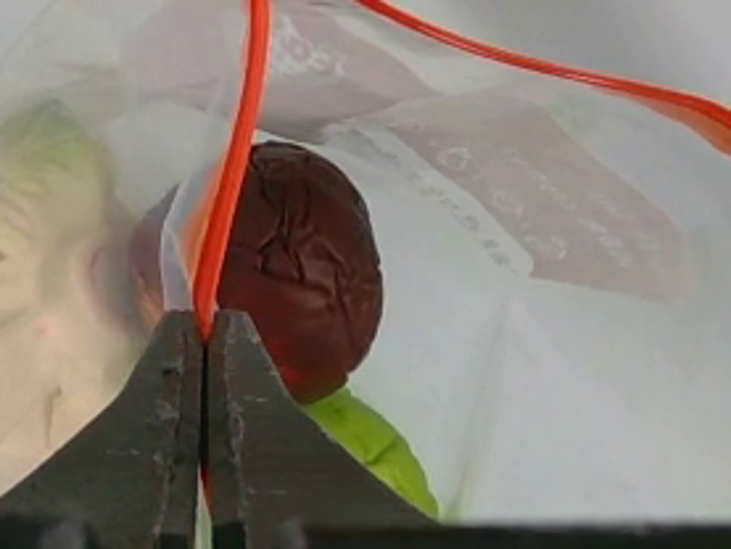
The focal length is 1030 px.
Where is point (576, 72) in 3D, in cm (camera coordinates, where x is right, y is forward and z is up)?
(8.9, 44.7, 8.7)

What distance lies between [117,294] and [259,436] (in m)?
0.205

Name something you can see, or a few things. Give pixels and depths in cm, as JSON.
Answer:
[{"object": "dark red plum", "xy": [294, 265], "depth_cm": 27.5}]

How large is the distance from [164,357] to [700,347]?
39.2 cm

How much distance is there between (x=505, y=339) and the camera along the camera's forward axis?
1.400ft

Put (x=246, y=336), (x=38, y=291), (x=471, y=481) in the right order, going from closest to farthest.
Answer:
(x=246, y=336)
(x=38, y=291)
(x=471, y=481)

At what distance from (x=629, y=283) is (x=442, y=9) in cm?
14.4

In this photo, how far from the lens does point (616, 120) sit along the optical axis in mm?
473

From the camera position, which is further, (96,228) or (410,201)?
(410,201)

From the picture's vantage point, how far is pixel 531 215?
44.6 centimetres

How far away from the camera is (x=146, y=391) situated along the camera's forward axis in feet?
0.357

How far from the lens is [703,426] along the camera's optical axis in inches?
18.38

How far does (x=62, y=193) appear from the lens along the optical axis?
0.963 feet

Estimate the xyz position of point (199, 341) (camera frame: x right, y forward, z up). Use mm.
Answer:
(-21, 130, -8)

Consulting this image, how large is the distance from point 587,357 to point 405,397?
0.089 meters

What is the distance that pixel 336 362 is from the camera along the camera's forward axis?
282 mm

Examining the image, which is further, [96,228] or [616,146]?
[616,146]

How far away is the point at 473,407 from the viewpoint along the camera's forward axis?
41.4cm
